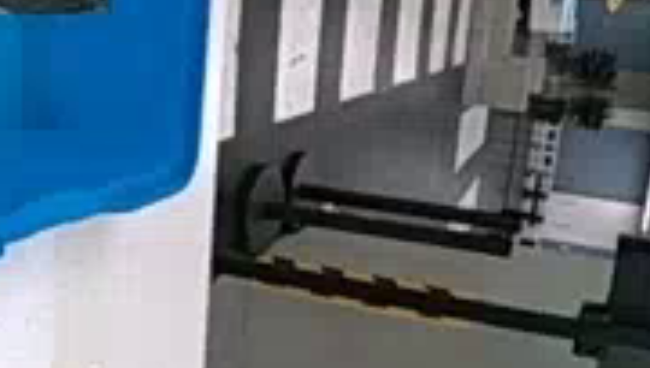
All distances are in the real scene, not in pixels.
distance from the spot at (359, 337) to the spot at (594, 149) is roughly 10.7 m
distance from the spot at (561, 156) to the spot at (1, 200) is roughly 13.0 m
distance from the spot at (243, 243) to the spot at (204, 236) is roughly 2.0 m
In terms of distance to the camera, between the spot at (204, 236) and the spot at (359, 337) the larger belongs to the spot at (359, 337).
